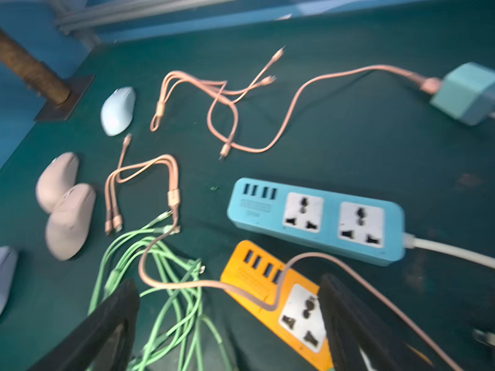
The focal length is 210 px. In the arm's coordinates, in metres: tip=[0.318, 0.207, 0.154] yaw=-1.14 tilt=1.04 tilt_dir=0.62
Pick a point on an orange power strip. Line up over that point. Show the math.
Orange power strip: at (253, 269)
Spot straight below the gripper: (262, 301)
Gap right in the picture: about -0.007 m
Gap up in the picture: about 0.025 m
Picture right, in the arm's axes = (cos(yaw), sin(yaw)) = (cos(-1.14), sin(-1.14)) = (0.418, -0.909)
Picture up, in the arm's axes = (-sin(yaw), cos(yaw)) = (0.909, 0.418)
Move = gap right * picture right + gap up * picture up = -0.007 * (0.418, -0.909) + 0.025 * (0.909, 0.418) = (0.020, 0.017) m
Target = tip + move = (0.318, 0.207) + (0.020, 0.017) = (0.338, 0.224) m
Length of the move = sqrt(0.020^2 + 0.017^2) = 0.026 m
Lined up before moving (within 0.02 m)? 0.026 >= 0.02, so no
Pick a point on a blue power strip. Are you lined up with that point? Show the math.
Blue power strip: at (354, 227)
Spot straight below the gripper: (262, 301)
Gap right in the picture: about 0.090 m
Gap up in the picture: about 0.057 m
Picture right, in the arm's axes = (cos(yaw), sin(yaw)) = (cos(-1.14), sin(-1.14)) = (0.418, -0.909)
Picture up, in the arm's axes = (-sin(yaw), cos(yaw)) = (0.909, 0.418)
Move = gap right * picture right + gap up * picture up = 0.090 * (0.418, -0.909) + 0.057 * (0.909, 0.418) = (0.089, -0.058) m
Target = tip + move = (0.318, 0.207) + (0.089, -0.058) = (0.407, 0.149) m
Length of the move = sqrt(0.089^2 + (-0.058)^2) = 0.106 m
Lined up (within 0.02 m)? 0.106 >= 0.02, so no
